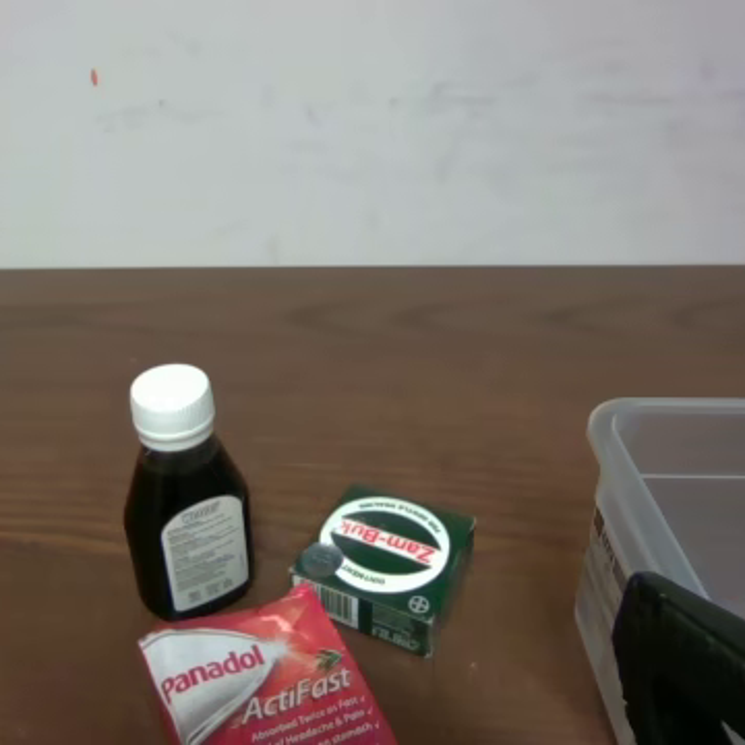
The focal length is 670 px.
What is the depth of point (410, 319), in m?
0.52
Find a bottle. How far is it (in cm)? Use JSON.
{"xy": [185, 510], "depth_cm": 25.7}
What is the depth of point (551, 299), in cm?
54.3
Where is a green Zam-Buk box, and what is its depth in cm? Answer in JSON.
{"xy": [383, 561], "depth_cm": 28.2}
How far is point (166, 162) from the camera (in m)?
0.57
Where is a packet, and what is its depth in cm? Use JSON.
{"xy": [259, 681], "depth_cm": 22.7}
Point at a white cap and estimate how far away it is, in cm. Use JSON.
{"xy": [172, 402], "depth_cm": 24.3}
